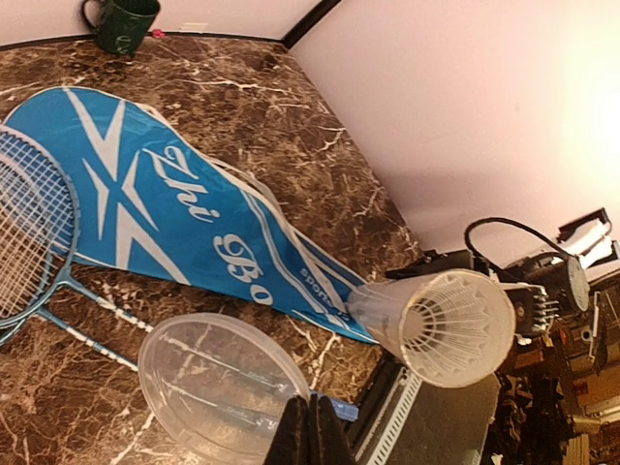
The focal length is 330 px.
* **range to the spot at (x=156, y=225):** 35.1 centimeters
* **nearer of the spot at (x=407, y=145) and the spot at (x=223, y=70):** the spot at (x=223, y=70)
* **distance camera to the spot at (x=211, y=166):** 42.0 centimeters
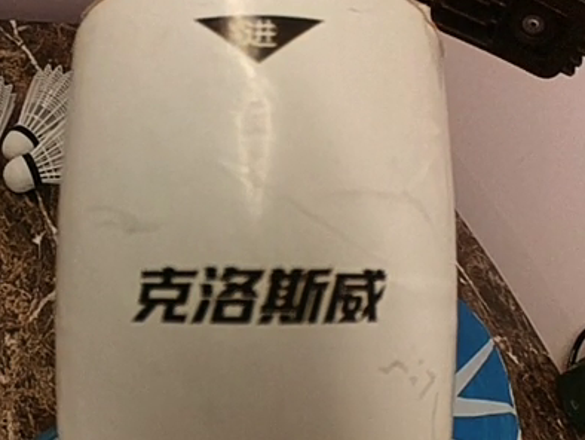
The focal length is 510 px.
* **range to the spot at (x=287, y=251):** 5.2 centimeters
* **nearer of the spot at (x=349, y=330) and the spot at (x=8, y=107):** the spot at (x=349, y=330)
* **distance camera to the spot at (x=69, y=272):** 5.8 centimeters
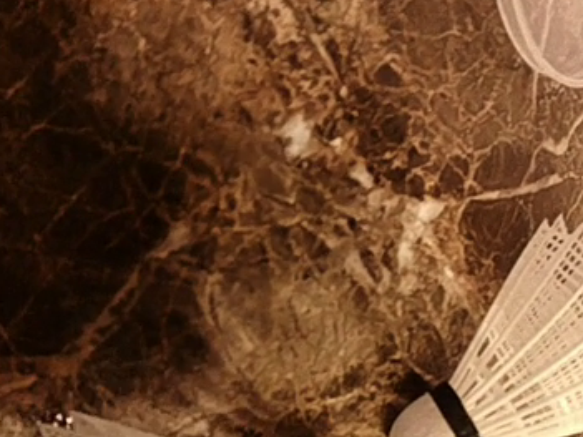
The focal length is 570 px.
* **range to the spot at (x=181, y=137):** 10.2 centimeters
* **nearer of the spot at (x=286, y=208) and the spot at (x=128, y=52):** the spot at (x=128, y=52)
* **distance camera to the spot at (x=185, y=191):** 10.6 centimeters
